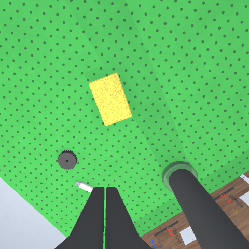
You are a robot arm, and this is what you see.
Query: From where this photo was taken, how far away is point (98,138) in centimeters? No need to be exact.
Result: 43 centimeters.
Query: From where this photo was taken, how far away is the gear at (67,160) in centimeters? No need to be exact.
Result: 43 centimeters.
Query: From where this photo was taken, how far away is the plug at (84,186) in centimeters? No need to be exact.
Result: 46 centimeters.
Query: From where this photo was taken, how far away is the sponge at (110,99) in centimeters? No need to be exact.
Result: 37 centimeters.
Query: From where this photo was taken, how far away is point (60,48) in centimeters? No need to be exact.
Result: 37 centimeters.
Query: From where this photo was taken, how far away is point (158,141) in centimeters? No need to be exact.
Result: 45 centimeters.
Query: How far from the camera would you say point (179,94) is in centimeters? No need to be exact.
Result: 42 centimeters.
